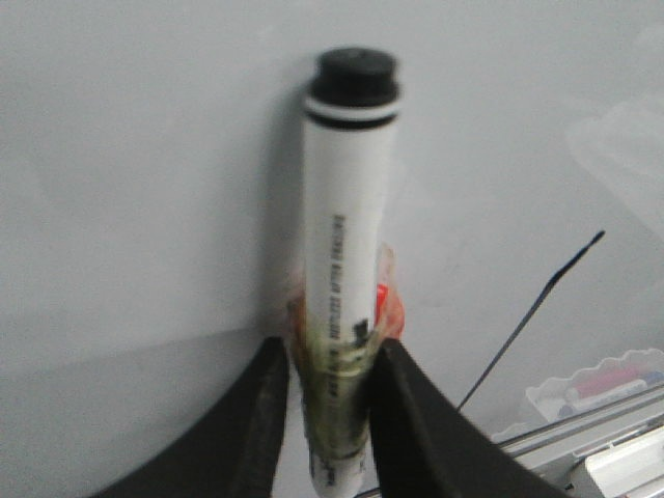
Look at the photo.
You point straight at the marker at pixel (351, 103) after moving 3mm right and 62mm up.
